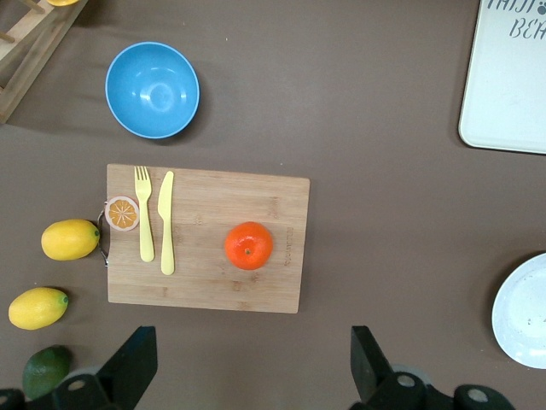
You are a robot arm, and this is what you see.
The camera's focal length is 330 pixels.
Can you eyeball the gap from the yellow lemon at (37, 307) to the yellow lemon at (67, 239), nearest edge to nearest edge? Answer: 2.5 in.
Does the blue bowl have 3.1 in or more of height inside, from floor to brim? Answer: No.
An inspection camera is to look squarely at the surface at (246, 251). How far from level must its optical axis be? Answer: 85 degrees.
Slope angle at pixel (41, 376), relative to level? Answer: 14 degrees.
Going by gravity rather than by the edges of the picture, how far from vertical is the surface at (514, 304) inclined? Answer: 84 degrees.
